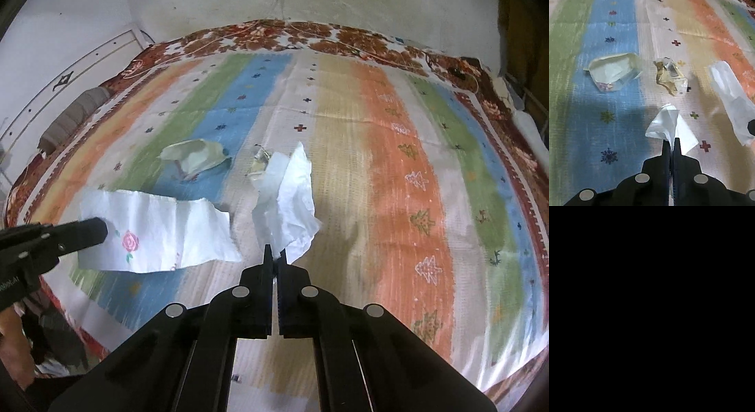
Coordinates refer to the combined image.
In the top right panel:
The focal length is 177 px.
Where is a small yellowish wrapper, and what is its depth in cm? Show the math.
Location: (672, 80)
Endpoints: (664, 57), (676, 95)
Size in pixels = sqrt((676 - 664)^2 + (95 - 57)^2) = 40 px
Actual size ≈ 7.0 cm
Depth = focal length * actual size / size in pixels = 177 * 7.0 / 40 = 31.0 cm
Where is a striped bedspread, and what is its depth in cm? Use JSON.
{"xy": [558, 61], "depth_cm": 26.4}
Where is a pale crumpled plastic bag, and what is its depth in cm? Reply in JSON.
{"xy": [615, 71], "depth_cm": 26.5}
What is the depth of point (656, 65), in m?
0.33
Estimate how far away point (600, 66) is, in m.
0.25
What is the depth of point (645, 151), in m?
0.23
